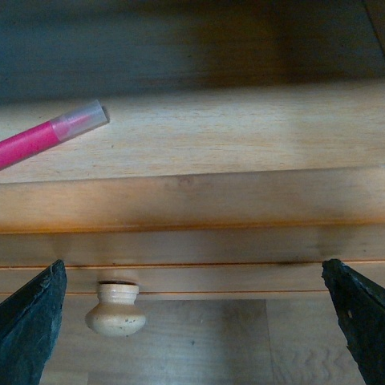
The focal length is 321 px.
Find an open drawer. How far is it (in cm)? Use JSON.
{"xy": [164, 205], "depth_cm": 7.4}
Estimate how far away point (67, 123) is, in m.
0.196
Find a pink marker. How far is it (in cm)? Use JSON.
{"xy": [13, 154], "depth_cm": 19.1}
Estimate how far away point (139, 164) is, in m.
0.189
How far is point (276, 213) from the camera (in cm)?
7.6
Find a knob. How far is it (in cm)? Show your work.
Position in the image: (115, 309)
Opposite edges: (115, 280), (115, 336)
Span in pixels = 336 - 280 = 56 px
Physical span: about 2.0 cm
Depth = focal length * physical span / span in pixels = 321 * 2.0 / 56 = 11.5 cm
